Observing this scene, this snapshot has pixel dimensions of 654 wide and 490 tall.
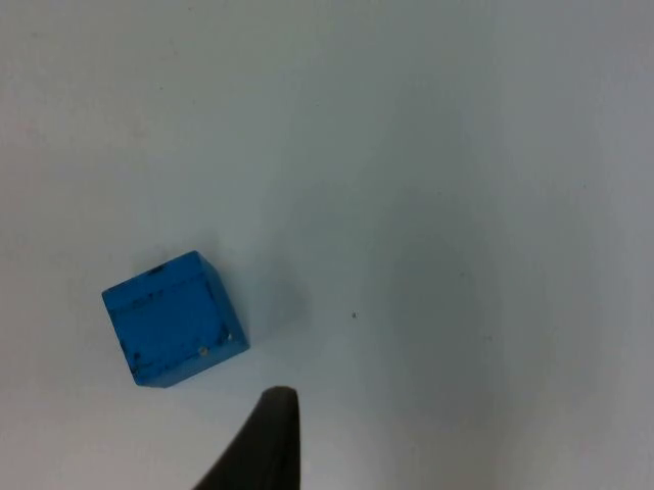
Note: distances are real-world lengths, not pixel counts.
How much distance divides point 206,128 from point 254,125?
29 mm

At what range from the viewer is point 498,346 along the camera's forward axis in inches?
13.32

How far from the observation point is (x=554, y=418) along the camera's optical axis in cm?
32.8

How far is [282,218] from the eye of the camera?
14.25 inches

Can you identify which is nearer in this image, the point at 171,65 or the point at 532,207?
the point at 532,207

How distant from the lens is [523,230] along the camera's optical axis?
35.3cm

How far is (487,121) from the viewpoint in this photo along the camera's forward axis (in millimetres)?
370

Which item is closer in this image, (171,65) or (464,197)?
(464,197)

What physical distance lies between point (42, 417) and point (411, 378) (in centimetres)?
20.1

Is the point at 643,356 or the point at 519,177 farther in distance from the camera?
the point at 519,177

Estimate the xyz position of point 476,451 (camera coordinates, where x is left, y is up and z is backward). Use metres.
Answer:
(-0.078, -0.099, -0.326)

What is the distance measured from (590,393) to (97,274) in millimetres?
278

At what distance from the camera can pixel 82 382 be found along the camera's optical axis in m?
0.34

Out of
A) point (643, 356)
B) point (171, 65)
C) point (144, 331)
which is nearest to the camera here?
point (144, 331)

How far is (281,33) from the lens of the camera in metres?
0.39

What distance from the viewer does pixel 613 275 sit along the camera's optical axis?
34.4 cm

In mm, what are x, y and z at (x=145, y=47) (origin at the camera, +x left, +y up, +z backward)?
(113, 135, -393)

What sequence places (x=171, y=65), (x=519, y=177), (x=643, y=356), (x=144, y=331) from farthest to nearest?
(x=171, y=65) → (x=519, y=177) → (x=643, y=356) → (x=144, y=331)

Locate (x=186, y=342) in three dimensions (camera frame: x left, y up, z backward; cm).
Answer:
(6.6, -3.8, -29.6)

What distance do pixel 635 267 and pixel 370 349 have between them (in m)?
0.15

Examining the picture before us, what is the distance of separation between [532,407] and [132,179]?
0.26m

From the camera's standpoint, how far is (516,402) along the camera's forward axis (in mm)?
331

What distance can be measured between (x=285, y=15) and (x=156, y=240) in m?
0.16
